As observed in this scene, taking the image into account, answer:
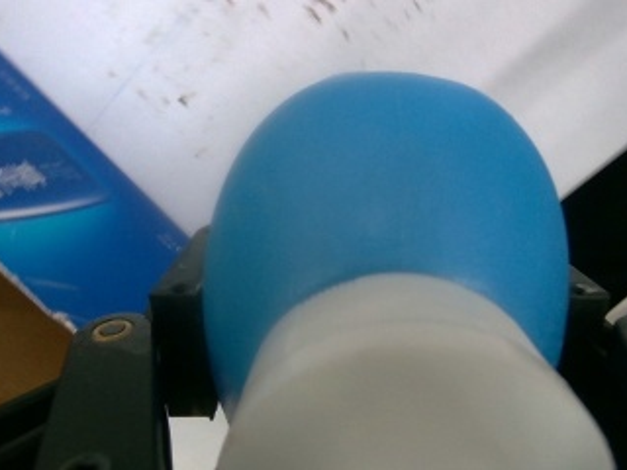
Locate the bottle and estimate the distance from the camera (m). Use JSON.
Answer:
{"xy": [385, 210], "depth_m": 0.076}

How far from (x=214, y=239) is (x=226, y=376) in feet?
0.093

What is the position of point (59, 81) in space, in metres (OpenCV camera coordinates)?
(-0.198, -0.120, 0.330)

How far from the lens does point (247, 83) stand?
0.323m

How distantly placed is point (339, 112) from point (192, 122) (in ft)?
0.900

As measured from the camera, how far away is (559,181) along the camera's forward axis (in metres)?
0.330

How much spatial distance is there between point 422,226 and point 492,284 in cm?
1.6

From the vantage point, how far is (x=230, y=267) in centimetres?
8.6

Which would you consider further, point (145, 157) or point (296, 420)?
point (145, 157)

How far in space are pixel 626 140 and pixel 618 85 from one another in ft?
0.136

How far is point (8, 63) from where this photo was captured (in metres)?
0.323

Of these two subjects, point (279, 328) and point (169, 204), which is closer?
point (279, 328)

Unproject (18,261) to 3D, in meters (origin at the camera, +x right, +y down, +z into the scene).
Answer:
(-0.143, 0.013, 0.205)

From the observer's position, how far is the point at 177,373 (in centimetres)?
9.2

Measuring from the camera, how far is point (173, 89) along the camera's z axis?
0.327m

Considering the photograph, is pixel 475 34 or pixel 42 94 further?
pixel 42 94

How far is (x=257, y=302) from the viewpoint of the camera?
0.266ft

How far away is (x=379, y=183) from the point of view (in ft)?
0.255
